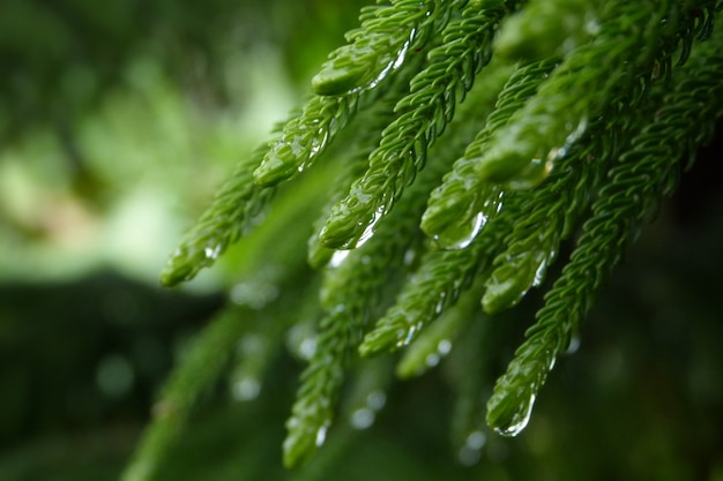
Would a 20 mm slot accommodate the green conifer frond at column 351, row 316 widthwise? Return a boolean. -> True
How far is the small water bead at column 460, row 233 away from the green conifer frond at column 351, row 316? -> 46 mm
